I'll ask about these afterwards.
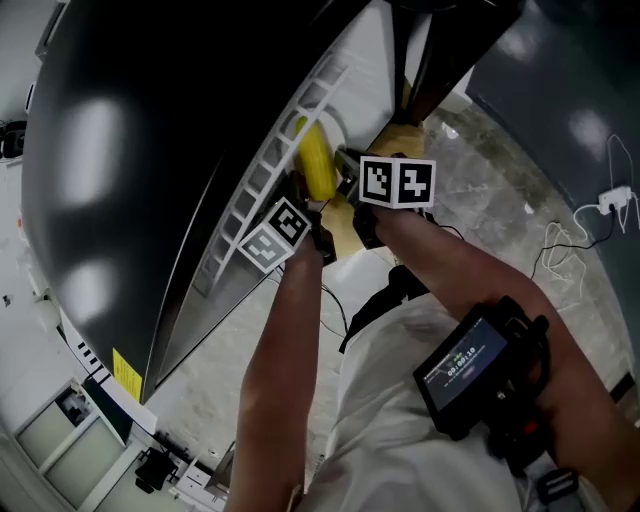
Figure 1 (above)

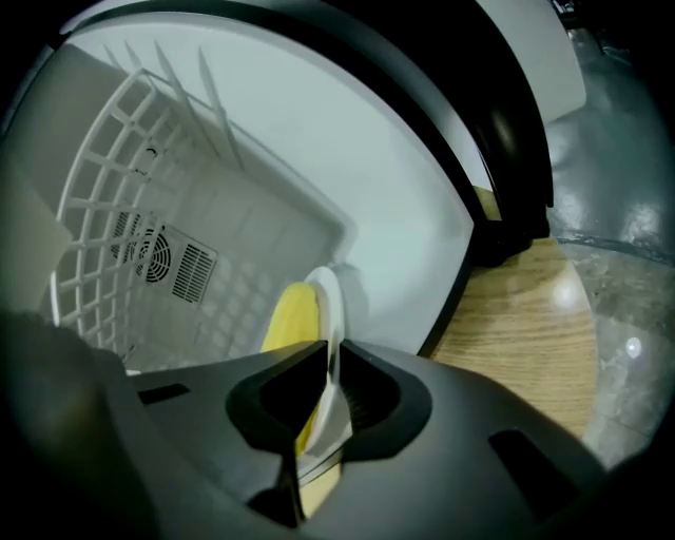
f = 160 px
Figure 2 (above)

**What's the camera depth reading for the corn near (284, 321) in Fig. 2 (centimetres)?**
Approximately 12.9 cm

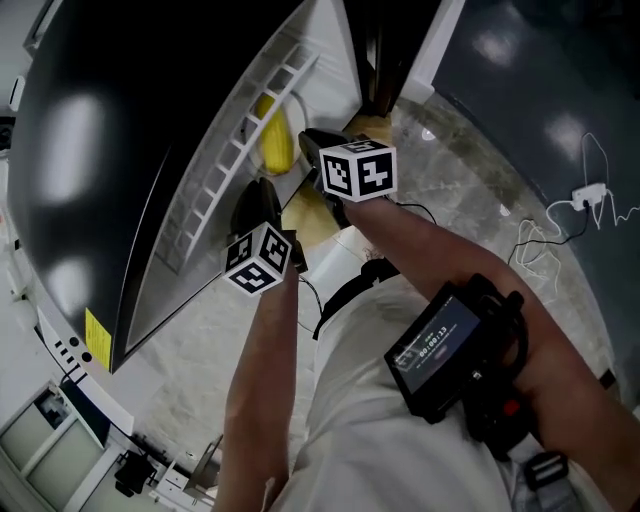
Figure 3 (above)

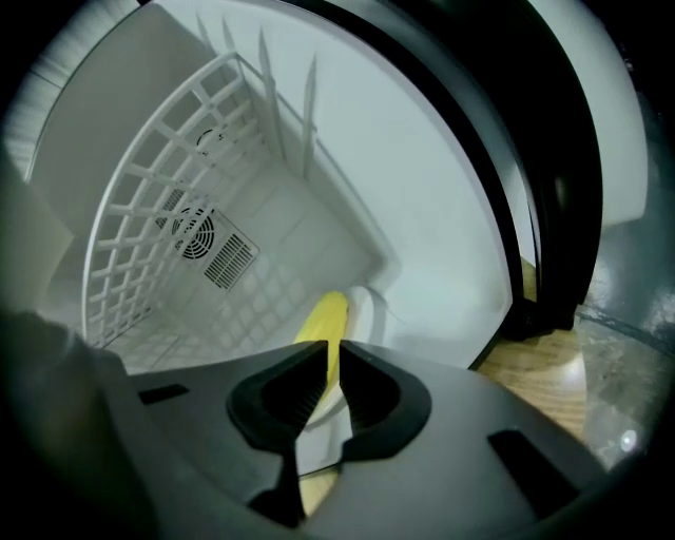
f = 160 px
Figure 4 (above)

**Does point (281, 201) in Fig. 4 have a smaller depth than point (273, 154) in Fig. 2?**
No

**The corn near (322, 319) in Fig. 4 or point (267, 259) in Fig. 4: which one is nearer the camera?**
The corn near (322, 319) in Fig. 4

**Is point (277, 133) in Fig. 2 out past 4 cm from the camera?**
Yes

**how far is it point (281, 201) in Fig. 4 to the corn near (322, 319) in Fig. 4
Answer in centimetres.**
Approximately 17.7 cm

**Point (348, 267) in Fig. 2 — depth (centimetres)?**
Approximately 17.3 cm

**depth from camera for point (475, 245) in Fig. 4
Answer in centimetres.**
Approximately 7.2 cm

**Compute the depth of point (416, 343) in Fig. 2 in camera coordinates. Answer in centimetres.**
Approximately 8.5 cm

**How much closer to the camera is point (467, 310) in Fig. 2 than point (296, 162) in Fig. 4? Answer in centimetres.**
5.6 cm

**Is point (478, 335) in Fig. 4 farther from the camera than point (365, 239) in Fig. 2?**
No

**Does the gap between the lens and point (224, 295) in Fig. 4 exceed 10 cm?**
Yes

